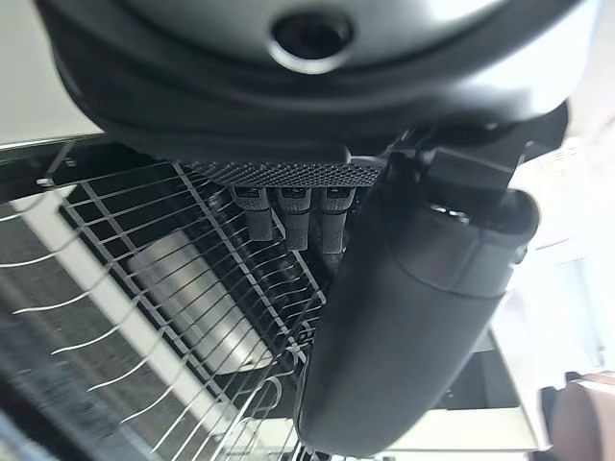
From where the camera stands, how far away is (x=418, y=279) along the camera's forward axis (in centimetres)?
6.4

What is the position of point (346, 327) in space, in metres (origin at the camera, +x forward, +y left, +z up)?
(0.078, -0.007, -0.023)

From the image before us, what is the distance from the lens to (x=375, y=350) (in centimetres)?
7.5

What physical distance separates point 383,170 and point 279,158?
0.080ft

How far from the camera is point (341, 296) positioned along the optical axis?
3.08 inches

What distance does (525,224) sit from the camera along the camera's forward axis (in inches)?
2.32

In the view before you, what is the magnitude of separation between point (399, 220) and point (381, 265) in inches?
0.44

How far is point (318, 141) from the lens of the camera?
5.5 centimetres

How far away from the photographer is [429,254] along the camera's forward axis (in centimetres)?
6.1

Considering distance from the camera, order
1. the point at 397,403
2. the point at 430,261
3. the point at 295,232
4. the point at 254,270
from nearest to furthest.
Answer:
the point at 430,261, the point at 397,403, the point at 295,232, the point at 254,270

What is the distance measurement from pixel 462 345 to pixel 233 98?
0.07 meters

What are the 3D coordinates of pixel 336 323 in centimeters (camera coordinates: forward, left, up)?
(8.0, -0.4, -2.2)

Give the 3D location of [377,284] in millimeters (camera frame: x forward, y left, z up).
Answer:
(68, -13, -10)

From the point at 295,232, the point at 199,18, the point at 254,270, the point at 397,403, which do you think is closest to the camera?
the point at 199,18

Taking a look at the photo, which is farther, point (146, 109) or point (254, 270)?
point (254, 270)

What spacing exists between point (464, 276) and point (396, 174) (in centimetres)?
2.6

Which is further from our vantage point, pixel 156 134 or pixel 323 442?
pixel 323 442

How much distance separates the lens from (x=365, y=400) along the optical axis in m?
0.08

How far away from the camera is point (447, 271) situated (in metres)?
0.06

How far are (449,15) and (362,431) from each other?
0.331 feet

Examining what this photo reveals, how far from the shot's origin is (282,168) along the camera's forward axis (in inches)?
3.42

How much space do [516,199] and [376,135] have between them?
33 mm
